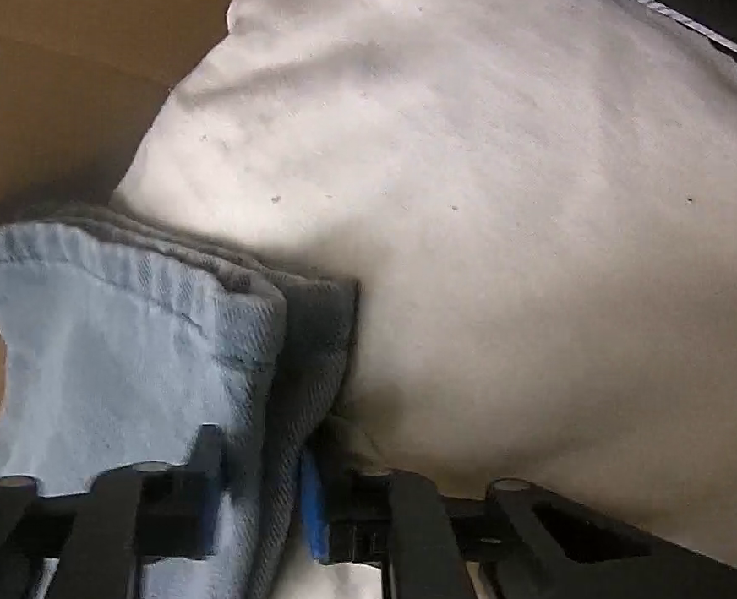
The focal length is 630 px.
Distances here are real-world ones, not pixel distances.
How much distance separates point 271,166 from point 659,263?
0.354 ft

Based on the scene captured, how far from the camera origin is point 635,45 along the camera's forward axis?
0.109m

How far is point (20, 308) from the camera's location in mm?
254

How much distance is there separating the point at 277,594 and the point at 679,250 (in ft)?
0.374

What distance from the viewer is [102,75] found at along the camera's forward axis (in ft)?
0.708

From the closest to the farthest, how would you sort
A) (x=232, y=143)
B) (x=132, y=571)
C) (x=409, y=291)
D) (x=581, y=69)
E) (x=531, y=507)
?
(x=132, y=571), (x=531, y=507), (x=581, y=69), (x=409, y=291), (x=232, y=143)

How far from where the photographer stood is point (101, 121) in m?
0.232

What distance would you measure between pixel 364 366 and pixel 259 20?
0.121 m

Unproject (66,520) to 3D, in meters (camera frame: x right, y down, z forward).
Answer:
(-0.041, 0.031, 0.077)

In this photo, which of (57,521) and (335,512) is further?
(335,512)

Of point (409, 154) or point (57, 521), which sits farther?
point (409, 154)

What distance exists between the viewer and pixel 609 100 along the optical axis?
0.364 ft

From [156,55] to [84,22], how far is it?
3.3cm

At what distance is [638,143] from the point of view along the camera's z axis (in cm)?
10.6

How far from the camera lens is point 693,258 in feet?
0.321

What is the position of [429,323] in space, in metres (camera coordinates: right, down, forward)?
(0.013, 0.005, 0.134)

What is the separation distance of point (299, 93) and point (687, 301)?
0.381 ft

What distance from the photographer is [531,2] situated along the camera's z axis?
0.414ft

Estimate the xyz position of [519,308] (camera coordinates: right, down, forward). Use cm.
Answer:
(2.9, 0.2, 12.0)

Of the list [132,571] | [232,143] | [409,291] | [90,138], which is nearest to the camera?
[132,571]

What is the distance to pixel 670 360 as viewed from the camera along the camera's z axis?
0.099 meters

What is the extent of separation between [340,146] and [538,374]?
3.01 inches
